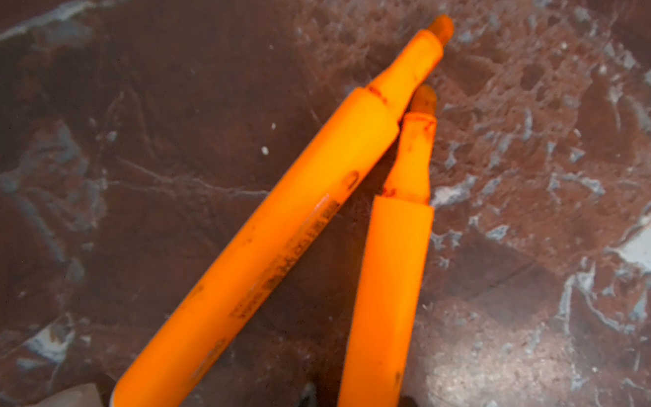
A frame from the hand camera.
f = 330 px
Looking at this photo, what's the depth of point x=381, y=240?
Answer:
3.1 inches or so.
How much distance lies between point x=172, y=402 and point x=587, y=5, point to point?
Answer:
Looks like 5.7 inches.
How far is point x=614, y=45 located from point x=35, y=64?
Answer:
roughly 6.0 inches
How far from the camera would you say point x=433, y=384 is?
Answer:
Around 3.6 inches.
Find the distance between point x=122, y=70 and the camera.
Answer:
Looks like 3.7 inches.
From point x=433, y=384, how far is point x=122, y=70?
Answer:
It's about 4.6 inches.
Find the distance between point x=172, y=402 and the camera.
Answer:
It's 3.3 inches away.
Where along the depth axis is point x=614, y=45, counting from the camera?
Answer:
Point x=614, y=45 sits about 3.4 inches away.
